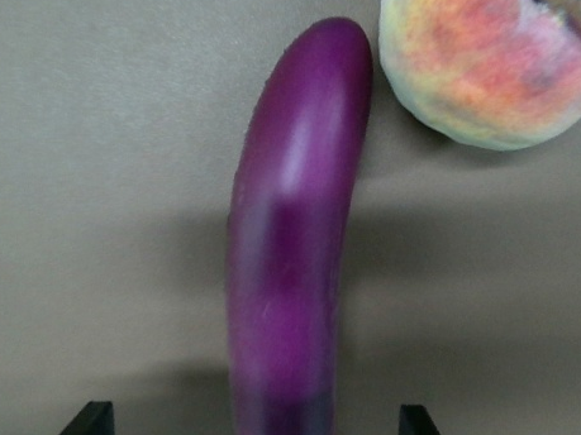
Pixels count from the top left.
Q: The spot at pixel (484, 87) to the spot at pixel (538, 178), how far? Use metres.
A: Approximately 0.079 metres.
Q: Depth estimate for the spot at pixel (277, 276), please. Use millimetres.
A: Approximately 155 millimetres.
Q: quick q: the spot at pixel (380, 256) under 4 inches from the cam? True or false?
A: False.
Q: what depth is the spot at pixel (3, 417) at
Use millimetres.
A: Approximately 196 millimetres.
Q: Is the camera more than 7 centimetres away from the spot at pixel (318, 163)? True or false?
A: True.
